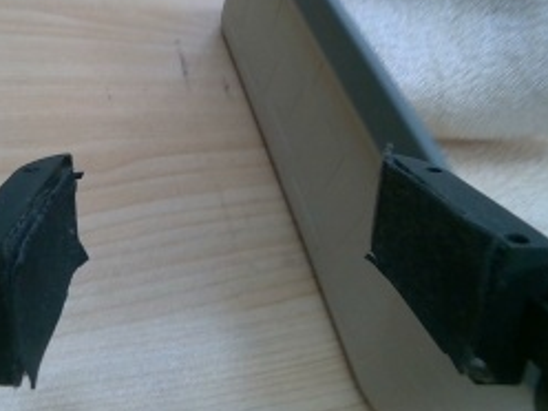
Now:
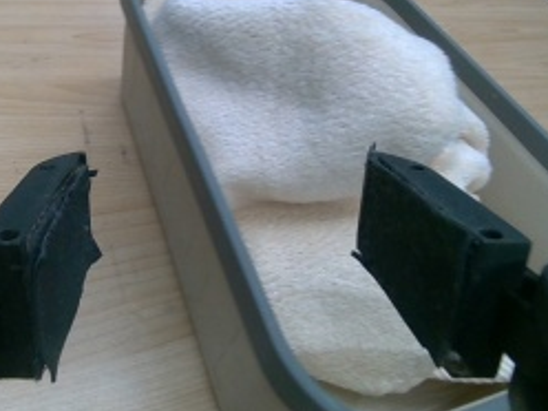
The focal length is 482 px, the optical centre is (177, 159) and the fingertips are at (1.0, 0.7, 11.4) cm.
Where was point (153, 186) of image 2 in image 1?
[263, 125]
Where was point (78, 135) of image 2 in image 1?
[175, 66]
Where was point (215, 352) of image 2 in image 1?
[347, 317]
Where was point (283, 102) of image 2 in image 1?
[468, 8]
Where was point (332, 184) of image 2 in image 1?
[529, 112]
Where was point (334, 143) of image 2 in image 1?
[545, 56]
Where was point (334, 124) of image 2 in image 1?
out of view
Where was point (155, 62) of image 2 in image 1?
out of view
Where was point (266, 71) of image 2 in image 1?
out of view
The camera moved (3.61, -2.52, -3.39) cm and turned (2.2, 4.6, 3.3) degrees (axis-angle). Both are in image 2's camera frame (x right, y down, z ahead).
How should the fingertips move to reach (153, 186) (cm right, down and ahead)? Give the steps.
Match in image 1: (263, 125)
Lens distortion: small
Without the rotation = (263, 125) rotated by (-2.2, -4.6, -3.3) degrees = (222, 140)
Disparity in x = 222 - 153 = 69 px
Pixels from centre = 222 - 177 = 45 px
Depth = (focal length * move right - pixels from centre * move ahead) / disparity = (482 * 3.61 - 45 * (-3.39)) / 69 = (1740.02 - (-152.55)) / 69 = 1892.57 / 69 = 27.4 cm
Right of the camera = (x - centre x) * depth / focal length = (153 - 177) * 27.4 / 482 = -1.4 cm
Down from the camera = (y - centre y) * depth / focal length = (186 - 159) * 27.4 / 482 = 1.5 cm
From the fingertips = (right, down, depth) - fingertips = (-1.4, 1.5, 27.4) - (1.0, 0.7, 11.4) = (-2.4, 0.8, 16.0) cm
Between the fingers? no
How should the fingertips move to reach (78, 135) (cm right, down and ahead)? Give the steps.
Match in image 1: (175, 66)
Lens distortion: small
Without the rotation = (175, 66) rotated by (-2.2, -4.6, -3.3) degrees = (132, 86)
Disparity in x = 132 - 78 = 54 px
Pixels from centre = 132 - 177 = -45 px
Depth = (focal length * move right - pixels from centre * move ahead) / disparity = (482 * 3.61 - (-45) * (-3.39)) / 54 = (1740.02 - 152.55) / 54 = 1587.47 / 54 = 29.4 cm
Right of the camera = (x - centre x) * depth / focal length = (78 - 177) * 29.4 / 482 = -6.0 cm
Down from the camera = (y - centre y) * depth / focal length = (135 - 159) * 29.4 / 482 = -1.5 cm
From the fingertips = (right, down, depth) - fingertips = (-6.0, -1.5, 29.4) - (1.0, 0.7, 11.4) = (-7.0, -2.2, 18.0) cm
Between the fingers? no
